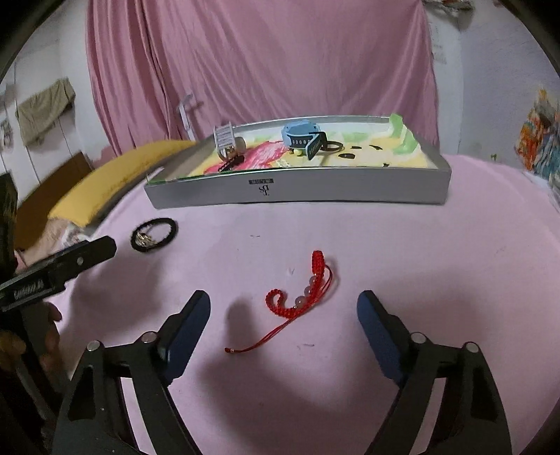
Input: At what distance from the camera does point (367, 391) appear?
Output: 0.080 meters.
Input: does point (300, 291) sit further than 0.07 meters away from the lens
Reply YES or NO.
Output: YES.
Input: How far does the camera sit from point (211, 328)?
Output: 0.122 meters.
